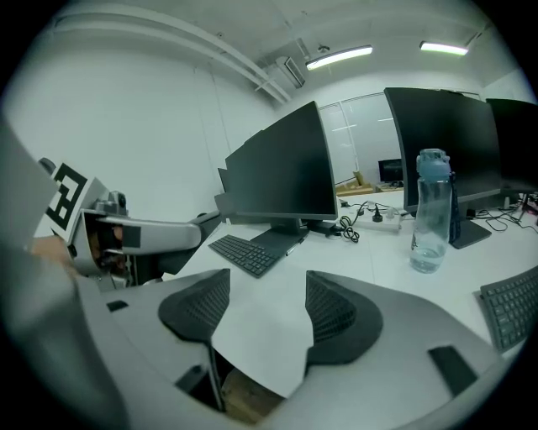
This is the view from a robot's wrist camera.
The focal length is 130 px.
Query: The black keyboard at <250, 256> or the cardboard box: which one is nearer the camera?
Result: Looking at the black keyboard at <250, 256> and the cardboard box, the camera sits closer to the black keyboard.
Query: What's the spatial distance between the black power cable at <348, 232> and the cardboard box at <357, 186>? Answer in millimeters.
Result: The actual distance between the black power cable at <348, 232> and the cardboard box at <357, 186> is close to 2169 millimetres.
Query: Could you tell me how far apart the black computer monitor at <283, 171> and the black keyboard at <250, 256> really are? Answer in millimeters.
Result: The vector from the black computer monitor at <283, 171> to the black keyboard at <250, 256> has a length of 311 millimetres.
